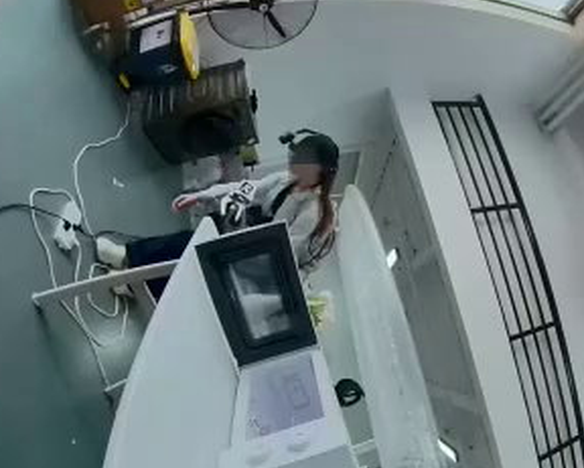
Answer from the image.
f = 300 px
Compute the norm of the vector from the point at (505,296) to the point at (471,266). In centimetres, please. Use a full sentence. distance from the point at (505,296) to the point at (471,266) is roughly 55.0 cm
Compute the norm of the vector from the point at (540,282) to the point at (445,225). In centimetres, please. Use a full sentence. distance from the point at (540,282) to the point at (445,225) is roughly 126.9 cm
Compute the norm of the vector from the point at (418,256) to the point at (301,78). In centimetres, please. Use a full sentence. distance from the point at (418,256) to the point at (301,78) is roughly 233.5 cm
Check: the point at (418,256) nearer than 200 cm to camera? No
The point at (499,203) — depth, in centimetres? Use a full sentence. In this image, the depth of the point at (499,203) is roughly 291.8 cm.
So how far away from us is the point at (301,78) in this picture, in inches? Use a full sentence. The range from the camera to the point at (301,78) is 127.0 in.
